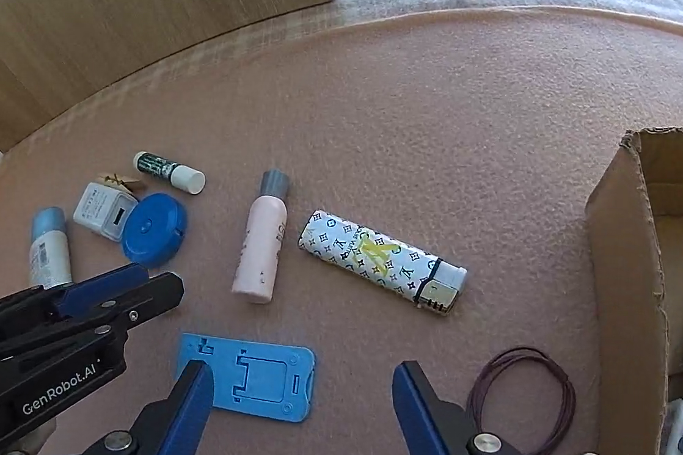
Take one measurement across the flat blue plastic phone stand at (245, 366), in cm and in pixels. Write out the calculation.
Actual size ≈ 3.7 cm
Endpoints: (240, 413), (249, 340)
Size in pixels = √((249 - 240)² + (413 - 340)²) = 74 px
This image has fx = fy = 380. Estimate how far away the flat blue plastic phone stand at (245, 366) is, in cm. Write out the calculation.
Distance from the camera = focal length × actual size / size in pixels = 380 × 3.7 / 74 = 19.0 cm
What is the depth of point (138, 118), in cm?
30.1
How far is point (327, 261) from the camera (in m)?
0.190
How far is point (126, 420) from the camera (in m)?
0.208
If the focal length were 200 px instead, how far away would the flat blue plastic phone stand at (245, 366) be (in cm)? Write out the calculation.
Distance from the camera = focal length × actual size / size in pixels = 200 × 3.7 / 74 = 10.0 cm
